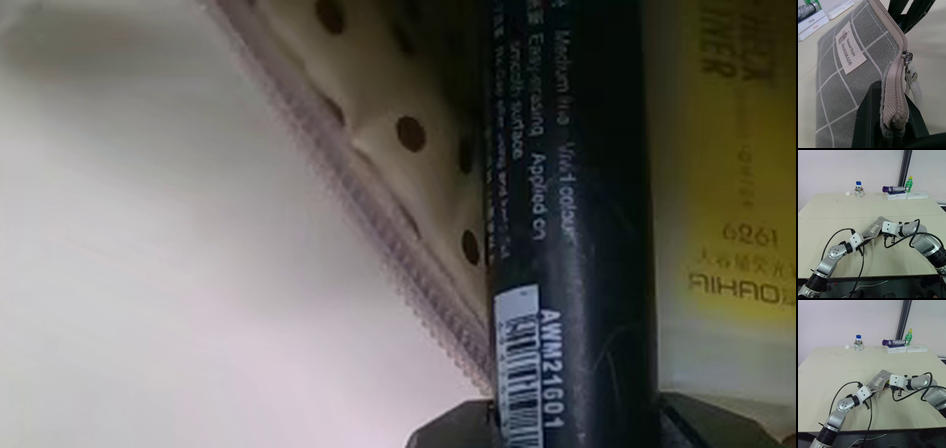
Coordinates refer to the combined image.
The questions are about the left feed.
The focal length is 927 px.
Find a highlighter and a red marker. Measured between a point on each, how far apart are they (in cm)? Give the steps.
Highlighter: pixel (743, 165), depth ≈ 10.4 cm
Red marker: pixel (563, 236), depth ≈ 9.3 cm
Difference across the image ≈ 2.3 cm
Depth difference = 10.4 − 9.3 = 1.1 cm
Distance = √(difference across the image² + depth difference²) = √(2.3² + 1.1²) = 2.5 cm
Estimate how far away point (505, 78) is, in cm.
9.6
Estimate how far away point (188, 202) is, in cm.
13.5
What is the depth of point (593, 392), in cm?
9.1
